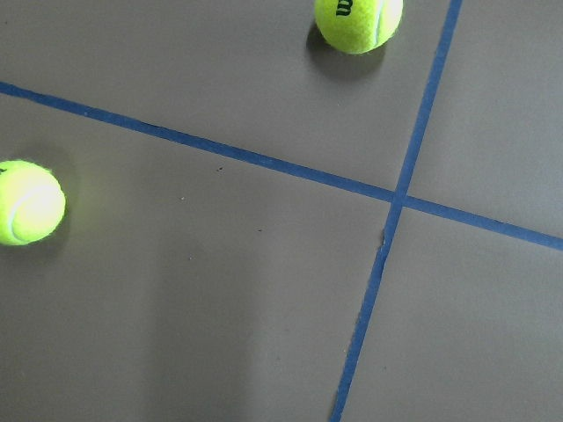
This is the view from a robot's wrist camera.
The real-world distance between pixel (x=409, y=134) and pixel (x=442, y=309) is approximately 155mm.
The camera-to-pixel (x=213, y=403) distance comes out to 362mm.
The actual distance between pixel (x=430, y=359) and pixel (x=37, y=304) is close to 354mm.
